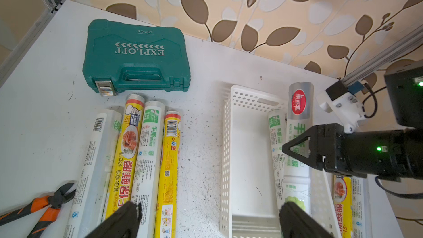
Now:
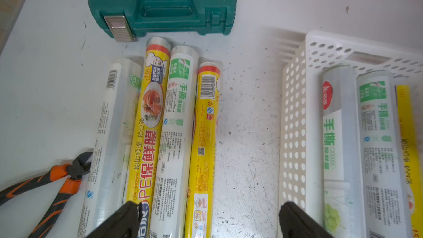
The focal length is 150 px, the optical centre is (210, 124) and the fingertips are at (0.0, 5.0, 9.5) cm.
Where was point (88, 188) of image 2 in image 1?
[74, 210]
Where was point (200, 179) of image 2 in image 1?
[166, 194]
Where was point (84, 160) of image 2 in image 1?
[65, 191]
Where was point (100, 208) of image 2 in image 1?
[84, 225]
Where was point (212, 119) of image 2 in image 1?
[175, 150]
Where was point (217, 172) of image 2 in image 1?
[180, 190]
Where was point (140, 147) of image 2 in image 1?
[119, 174]
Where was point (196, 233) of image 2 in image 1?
[163, 236]
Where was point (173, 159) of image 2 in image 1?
[145, 180]
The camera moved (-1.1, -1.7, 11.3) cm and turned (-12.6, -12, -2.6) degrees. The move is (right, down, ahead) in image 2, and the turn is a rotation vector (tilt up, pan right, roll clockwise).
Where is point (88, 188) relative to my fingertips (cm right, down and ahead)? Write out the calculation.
Match in image 1: (74, 210)
Lens distortion: small
With the camera's turn undone = (74, 210) rotated by (12.6, 12, 2.6) degrees = (128, 158)
Parallax in x = 128 - 88 = 40 px
Pixels from centre = 128 - 210 = -82 px
Depth = (focal length × move right - pixels from centre × move ahead) / parallax = (150 × (-1.1) - (-82) × 11.3) / 40 = (-165 - (-926.6)) / 40 = 761.6 / 40 = 19.0 cm
Right of the camera ≈ -15.4 cm
Down from the camera ≈ 7.7 cm
From the fingertips = (right, down, depth) - fingertips = (-15.4, 7.7, 19.0) - (0.0, 5.0, 9.5) = (-15.4, 2.7, 9.5) cm
Would closing now pinch that exact spot? no
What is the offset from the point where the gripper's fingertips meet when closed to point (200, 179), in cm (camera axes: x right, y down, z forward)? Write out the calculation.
Match in image 1: (166, 194)
Lens distortion: small, but non-square pixels can throw off triangulation
Estimated depth ≈ 21.6 cm
Right of the camera ≈ -1.5 cm
Down from the camera ≈ 7.4 cm
From the fingertips = (right, down, depth) - fingertips = (-1.5, 7.4, 21.6) - (0.0, 5.0, 9.5) = (-1.5, 2.4, 12.1) cm
Would closing now pinch that exact spot? no
